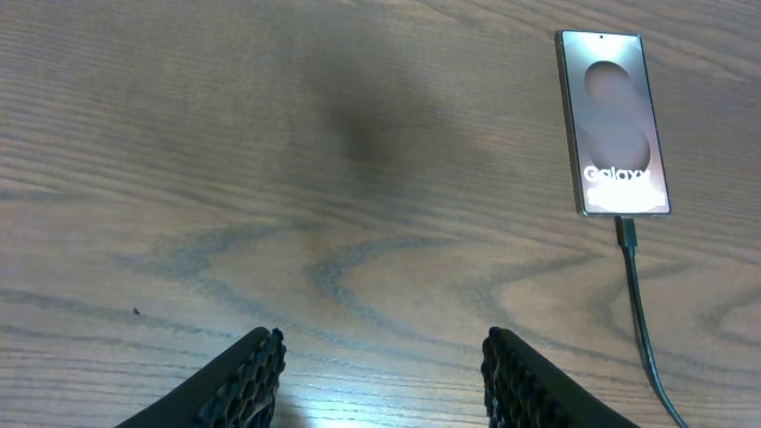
<question>Would you say the phone located at 614,143 is less than 20 centimeters from the gripper's fingertips?</question>
<answer>no</answer>
